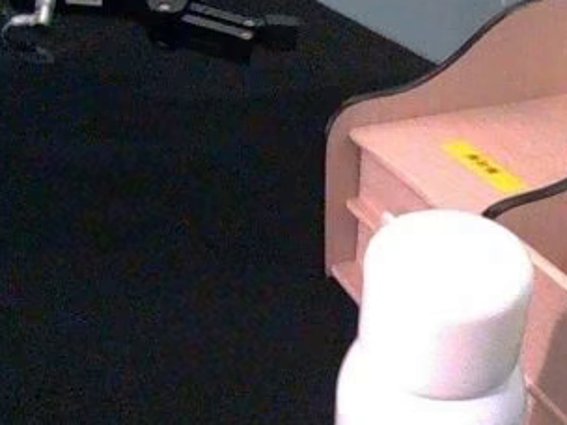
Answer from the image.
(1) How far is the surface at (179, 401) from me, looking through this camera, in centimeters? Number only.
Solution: 31.1
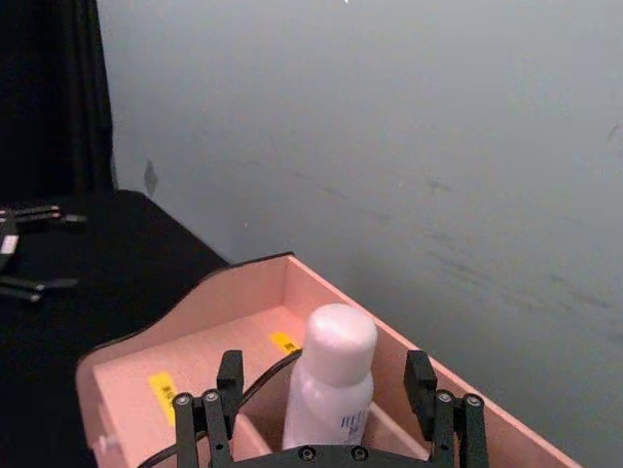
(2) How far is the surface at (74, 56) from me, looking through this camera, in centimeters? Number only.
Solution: 81.6
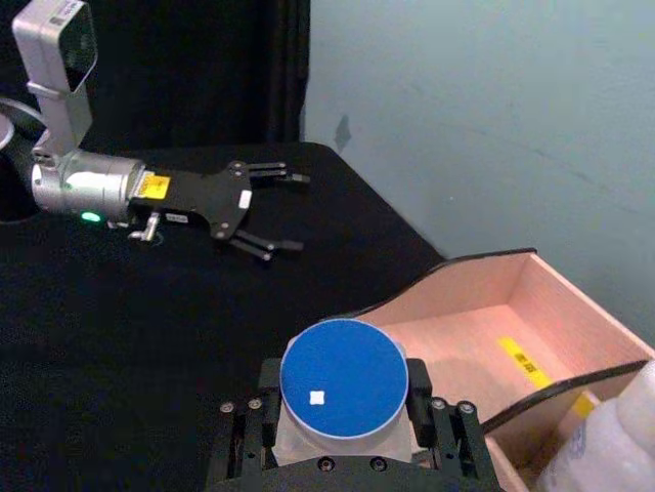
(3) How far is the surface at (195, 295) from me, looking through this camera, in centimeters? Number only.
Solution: 43.8
